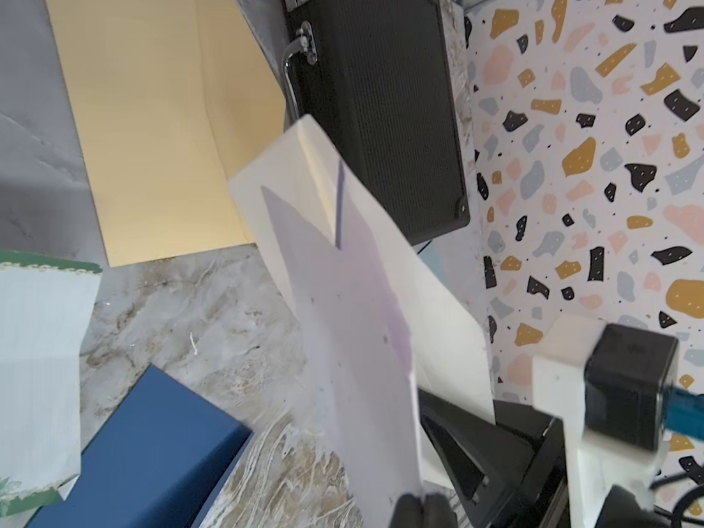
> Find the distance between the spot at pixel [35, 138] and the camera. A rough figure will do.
0.32 m
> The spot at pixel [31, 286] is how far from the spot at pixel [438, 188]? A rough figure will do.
0.37 m
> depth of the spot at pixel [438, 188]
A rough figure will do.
0.50 m
